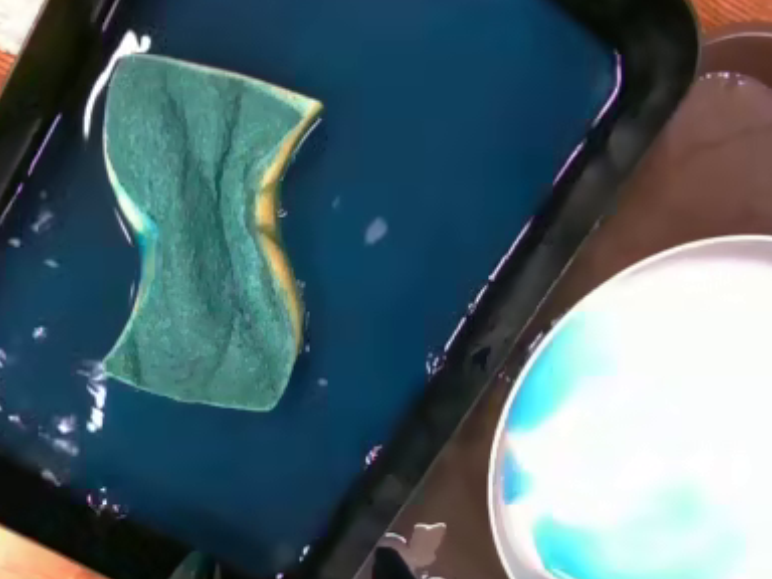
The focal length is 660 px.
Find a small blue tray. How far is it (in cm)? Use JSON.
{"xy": [459, 191], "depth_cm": 25.0}
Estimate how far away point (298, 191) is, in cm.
24.7
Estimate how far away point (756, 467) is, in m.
0.283
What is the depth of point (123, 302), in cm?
25.2
